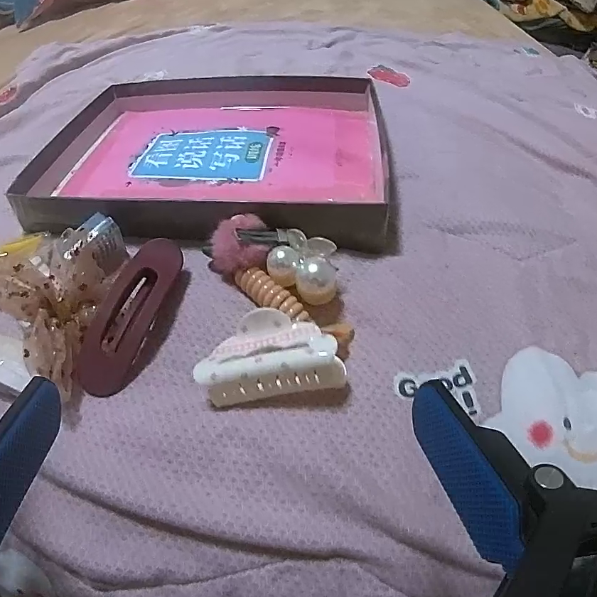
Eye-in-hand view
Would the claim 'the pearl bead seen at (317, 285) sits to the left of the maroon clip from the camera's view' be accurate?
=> no
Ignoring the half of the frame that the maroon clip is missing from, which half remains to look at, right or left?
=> left
